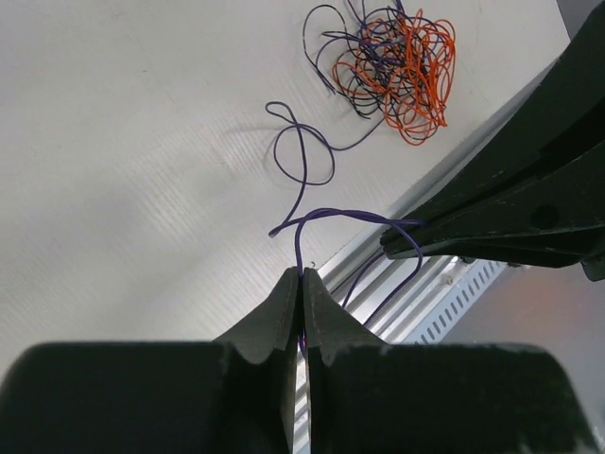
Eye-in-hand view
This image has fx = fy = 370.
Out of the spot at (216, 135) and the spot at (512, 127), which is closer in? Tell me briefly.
The closer one is the spot at (512, 127).

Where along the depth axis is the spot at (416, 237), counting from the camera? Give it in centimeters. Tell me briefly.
Somewhere near 16.4 centimetres.

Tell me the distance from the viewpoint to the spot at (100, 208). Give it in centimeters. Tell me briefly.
I'd estimate 28.1 centimetres.

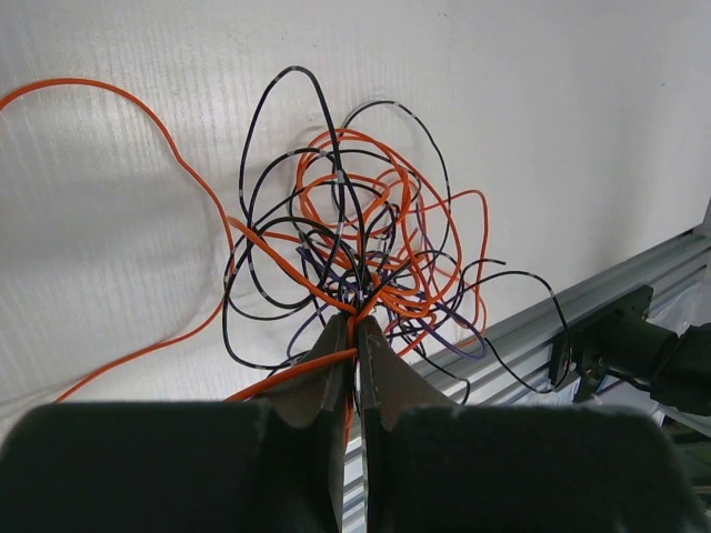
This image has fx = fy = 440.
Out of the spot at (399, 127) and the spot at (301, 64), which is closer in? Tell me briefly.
The closer one is the spot at (301, 64).

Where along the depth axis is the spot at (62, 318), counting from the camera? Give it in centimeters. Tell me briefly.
Somewhere near 18.6 centimetres.

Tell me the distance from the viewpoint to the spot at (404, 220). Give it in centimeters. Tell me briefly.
I'd estimate 25.5 centimetres.

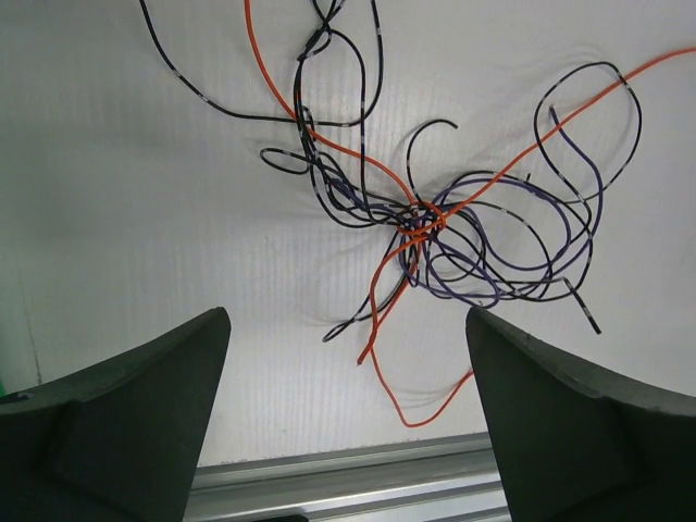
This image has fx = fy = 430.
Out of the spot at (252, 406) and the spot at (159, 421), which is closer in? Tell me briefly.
The closer one is the spot at (159, 421).

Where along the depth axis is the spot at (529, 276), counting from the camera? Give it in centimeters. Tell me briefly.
Somewhere near 25.4 centimetres.

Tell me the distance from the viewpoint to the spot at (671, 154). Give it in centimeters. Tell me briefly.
I'd estimate 24.8 centimetres.

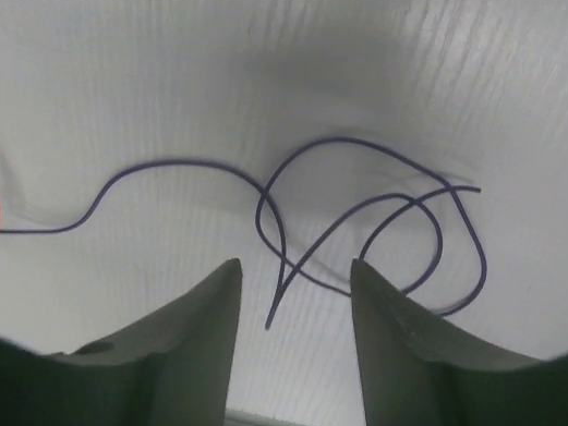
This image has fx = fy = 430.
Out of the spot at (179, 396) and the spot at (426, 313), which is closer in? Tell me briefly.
The closer one is the spot at (179, 396).

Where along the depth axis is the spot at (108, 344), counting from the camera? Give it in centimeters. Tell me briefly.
Somewhere near 7.7 centimetres.

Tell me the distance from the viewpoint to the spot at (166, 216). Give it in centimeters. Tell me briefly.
I'd estimate 18.7 centimetres.

